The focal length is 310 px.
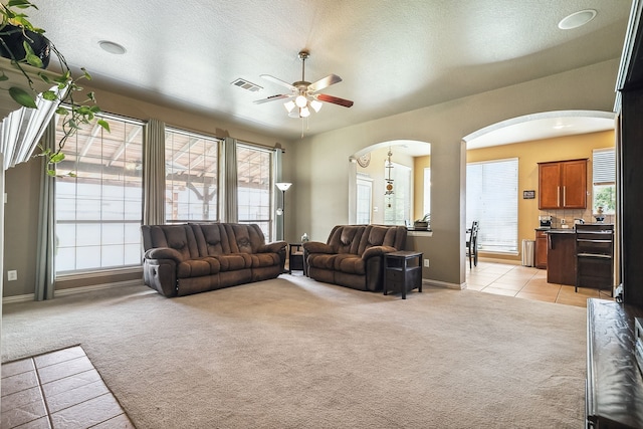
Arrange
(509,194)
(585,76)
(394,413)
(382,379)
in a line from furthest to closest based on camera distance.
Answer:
1. (509,194)
2. (585,76)
3. (382,379)
4. (394,413)

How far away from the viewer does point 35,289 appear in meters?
4.14

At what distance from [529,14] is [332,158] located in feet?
14.1

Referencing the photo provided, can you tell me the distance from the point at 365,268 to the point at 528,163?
5.87m

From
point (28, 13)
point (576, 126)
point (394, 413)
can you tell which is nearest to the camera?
point (394, 413)

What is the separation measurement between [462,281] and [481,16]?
12.1 ft

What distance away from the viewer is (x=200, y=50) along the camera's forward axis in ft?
11.6

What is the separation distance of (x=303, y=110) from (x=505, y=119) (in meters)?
2.99

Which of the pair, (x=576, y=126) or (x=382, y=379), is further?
(x=576, y=126)

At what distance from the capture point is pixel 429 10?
2.83m

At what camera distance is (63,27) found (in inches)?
123

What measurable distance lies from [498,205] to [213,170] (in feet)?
23.6

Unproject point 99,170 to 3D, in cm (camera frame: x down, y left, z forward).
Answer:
(-69, 343, 477)

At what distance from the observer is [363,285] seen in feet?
15.3

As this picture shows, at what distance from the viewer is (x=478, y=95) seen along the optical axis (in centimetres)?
471

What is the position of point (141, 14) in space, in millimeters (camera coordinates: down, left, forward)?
(-1895, 1709, 2916)

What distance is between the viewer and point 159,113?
5309 millimetres

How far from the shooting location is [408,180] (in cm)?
970

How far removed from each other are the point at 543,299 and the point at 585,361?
85.9 inches

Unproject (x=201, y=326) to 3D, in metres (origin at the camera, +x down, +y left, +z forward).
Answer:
(1.13, 1.22, 3.13)

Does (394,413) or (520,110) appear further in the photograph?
(520,110)

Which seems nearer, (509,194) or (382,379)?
(382,379)

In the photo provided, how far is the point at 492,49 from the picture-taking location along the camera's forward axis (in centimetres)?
345
